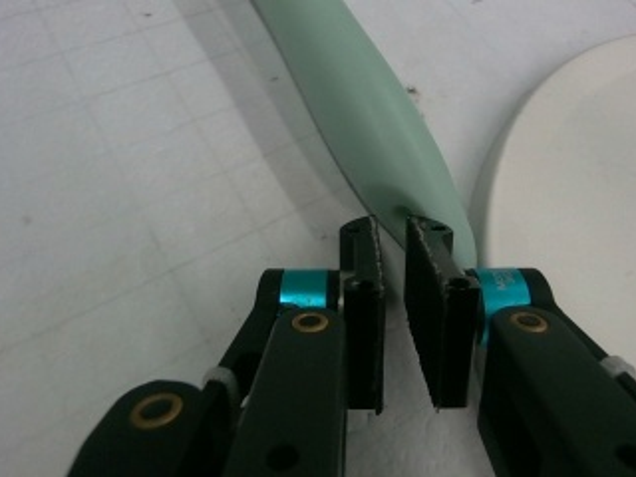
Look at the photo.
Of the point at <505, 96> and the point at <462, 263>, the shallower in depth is the point at <462, 263>.
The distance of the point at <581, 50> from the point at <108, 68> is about 16.5 cm.
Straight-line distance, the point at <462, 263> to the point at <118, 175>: 9.1 cm.
